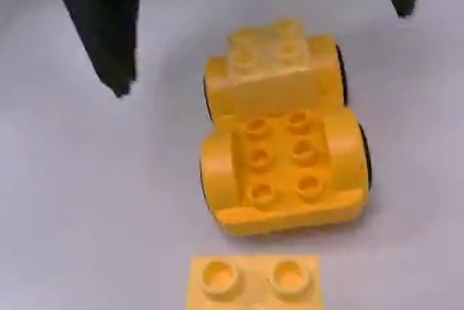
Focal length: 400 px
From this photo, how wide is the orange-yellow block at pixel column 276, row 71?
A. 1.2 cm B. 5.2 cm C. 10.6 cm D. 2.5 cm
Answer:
B
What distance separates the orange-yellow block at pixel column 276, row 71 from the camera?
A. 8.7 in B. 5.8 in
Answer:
B
